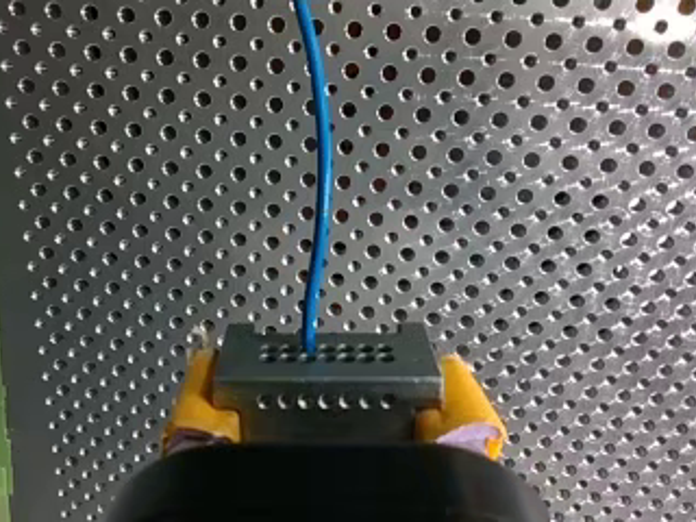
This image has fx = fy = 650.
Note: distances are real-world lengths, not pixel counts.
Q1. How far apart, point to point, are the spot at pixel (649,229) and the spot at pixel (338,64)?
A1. 0.193 m.

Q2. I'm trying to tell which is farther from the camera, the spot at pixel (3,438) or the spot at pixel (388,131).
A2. The spot at pixel (3,438).

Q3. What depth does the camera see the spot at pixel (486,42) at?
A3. 0.340 m.

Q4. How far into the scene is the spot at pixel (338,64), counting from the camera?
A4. 0.348 m.

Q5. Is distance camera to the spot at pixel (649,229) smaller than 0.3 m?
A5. No.

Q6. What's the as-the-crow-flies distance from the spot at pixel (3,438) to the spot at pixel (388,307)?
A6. 0.293 m.

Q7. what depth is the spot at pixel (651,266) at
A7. 0.380 m.

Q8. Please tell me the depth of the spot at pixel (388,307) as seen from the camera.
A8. 0.399 m.

